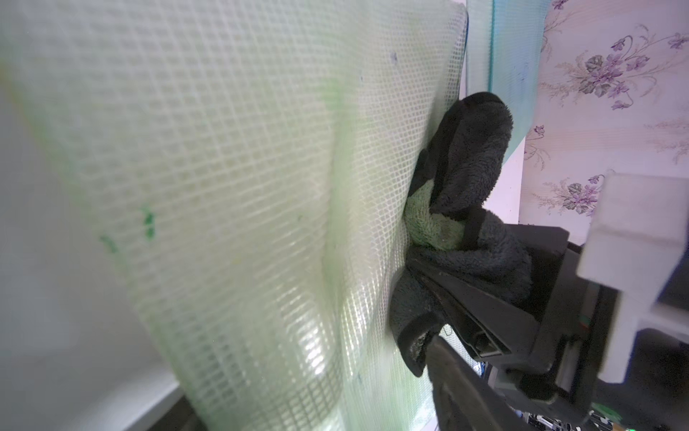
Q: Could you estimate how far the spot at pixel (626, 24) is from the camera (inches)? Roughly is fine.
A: About 16in.
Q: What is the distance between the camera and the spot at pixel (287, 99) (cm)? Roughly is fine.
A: It's 8cm away.
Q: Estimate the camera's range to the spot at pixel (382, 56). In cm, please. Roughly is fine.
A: The spot at pixel (382, 56) sits about 11cm away.
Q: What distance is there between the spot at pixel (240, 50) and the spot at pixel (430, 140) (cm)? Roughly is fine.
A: Somewhere around 14cm.
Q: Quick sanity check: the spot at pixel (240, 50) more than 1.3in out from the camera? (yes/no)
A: Yes
